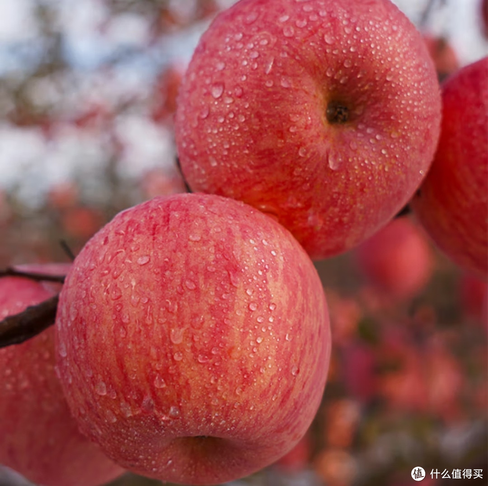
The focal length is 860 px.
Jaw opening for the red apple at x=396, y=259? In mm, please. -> 80 millimeters
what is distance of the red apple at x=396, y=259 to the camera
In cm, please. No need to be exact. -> 88 centimeters
